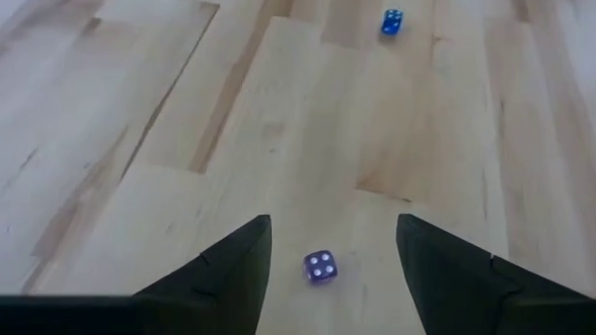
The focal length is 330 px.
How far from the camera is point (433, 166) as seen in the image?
203mm

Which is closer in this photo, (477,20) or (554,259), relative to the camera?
(554,259)

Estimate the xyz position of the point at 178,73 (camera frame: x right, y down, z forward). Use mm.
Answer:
(-83, -66, 231)

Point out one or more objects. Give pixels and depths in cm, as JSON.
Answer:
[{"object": "tiny purple die", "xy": [319, 267], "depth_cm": 15.8}, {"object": "small blue die", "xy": [391, 21], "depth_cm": 25.9}]

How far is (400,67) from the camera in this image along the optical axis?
24.7 cm

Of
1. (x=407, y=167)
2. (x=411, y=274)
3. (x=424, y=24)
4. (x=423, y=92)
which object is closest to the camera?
(x=411, y=274)

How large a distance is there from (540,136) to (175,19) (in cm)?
28.3

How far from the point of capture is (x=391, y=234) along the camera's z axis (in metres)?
0.179

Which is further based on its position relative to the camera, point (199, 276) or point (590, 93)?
point (590, 93)

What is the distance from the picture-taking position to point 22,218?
6.82 inches

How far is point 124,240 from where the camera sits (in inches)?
6.69

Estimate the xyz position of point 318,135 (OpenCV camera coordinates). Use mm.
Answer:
(13, -21, 211)

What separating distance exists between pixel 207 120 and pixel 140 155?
45mm

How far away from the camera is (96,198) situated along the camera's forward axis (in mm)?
181

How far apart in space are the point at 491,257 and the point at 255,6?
0.871ft

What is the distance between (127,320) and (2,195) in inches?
7.87

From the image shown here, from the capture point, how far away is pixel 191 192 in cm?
18.6

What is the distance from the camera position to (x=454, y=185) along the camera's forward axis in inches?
7.75
